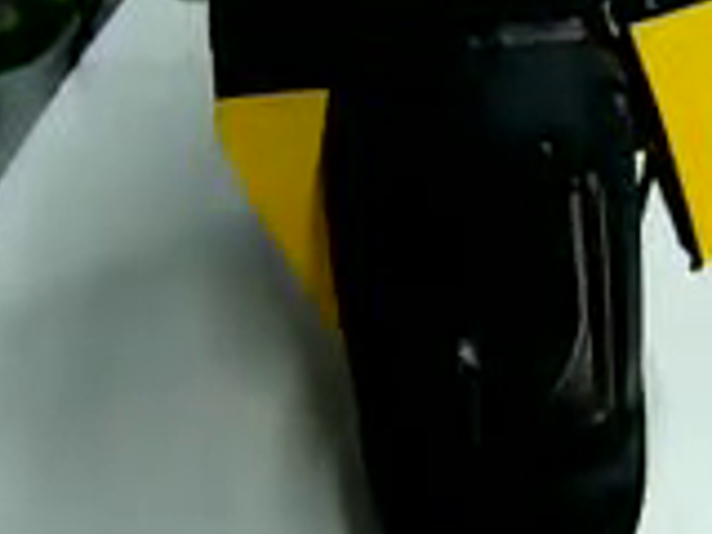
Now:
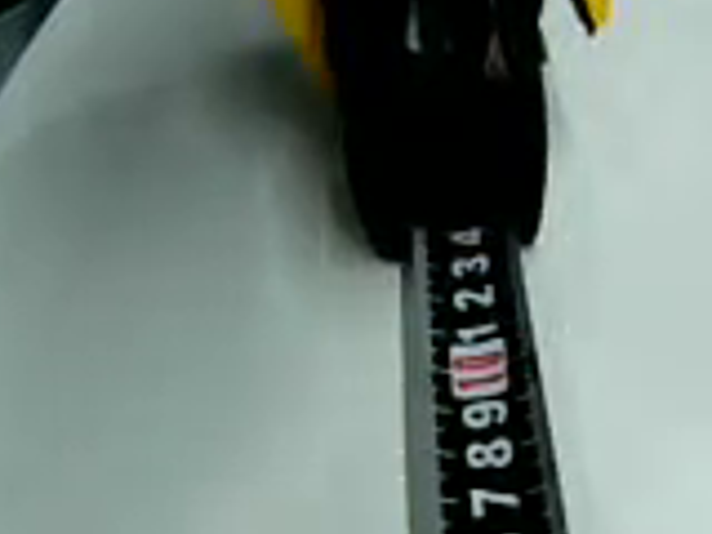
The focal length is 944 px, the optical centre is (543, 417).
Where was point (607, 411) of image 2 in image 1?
out of view
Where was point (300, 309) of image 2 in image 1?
out of view
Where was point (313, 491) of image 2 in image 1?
out of view
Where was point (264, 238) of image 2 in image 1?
out of view
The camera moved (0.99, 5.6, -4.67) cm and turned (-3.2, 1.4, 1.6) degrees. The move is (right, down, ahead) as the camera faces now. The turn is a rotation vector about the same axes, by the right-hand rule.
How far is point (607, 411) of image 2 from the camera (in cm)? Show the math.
Same point in image 1: out of view, so can't triangulate
Estimated depth ≈ 17.5 cm
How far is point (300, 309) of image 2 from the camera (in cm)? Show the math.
Same point in image 1: out of view, so can't triangulate
Estimated depth ≈ 19.6 cm
